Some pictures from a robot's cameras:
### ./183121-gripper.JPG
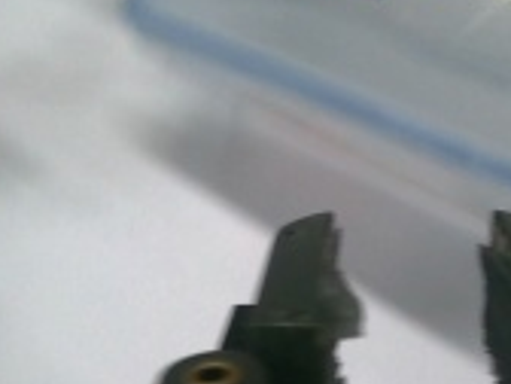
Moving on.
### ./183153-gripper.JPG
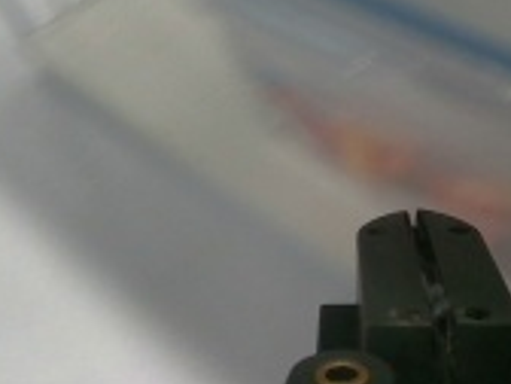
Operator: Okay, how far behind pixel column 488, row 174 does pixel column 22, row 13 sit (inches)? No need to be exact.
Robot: 5 inches
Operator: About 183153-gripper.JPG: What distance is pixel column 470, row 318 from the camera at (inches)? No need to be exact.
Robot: 3 inches
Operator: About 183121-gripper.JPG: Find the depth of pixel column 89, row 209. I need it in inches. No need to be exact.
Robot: 11 inches
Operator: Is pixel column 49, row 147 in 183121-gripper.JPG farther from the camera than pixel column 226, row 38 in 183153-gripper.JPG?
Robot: Yes
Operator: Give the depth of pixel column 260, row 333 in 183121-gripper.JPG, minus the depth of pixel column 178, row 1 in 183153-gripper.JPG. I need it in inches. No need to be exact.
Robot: -8 inches
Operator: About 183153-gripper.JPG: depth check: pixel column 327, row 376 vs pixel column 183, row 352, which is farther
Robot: Pixel column 183, row 352
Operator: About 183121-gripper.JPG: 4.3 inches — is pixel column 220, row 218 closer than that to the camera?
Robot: No
